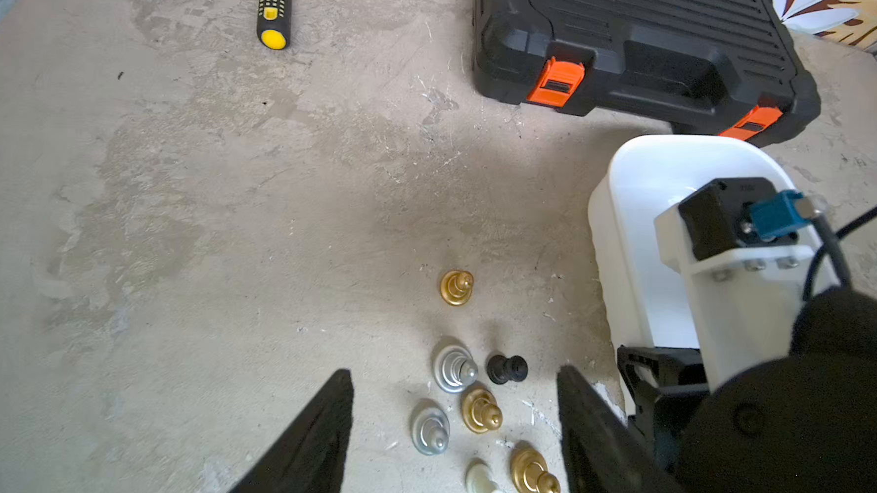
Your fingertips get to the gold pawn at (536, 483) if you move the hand 4.7 cm to the right, 14.5 cm down and 4.4 cm forward.
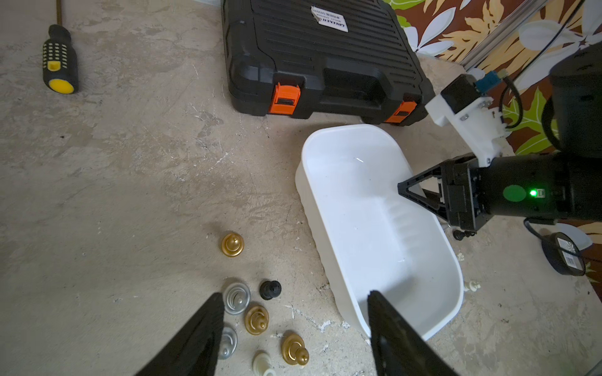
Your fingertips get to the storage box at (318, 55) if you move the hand 2.9 cm to the right, 10.7 cm up and 29.6 cm forward.
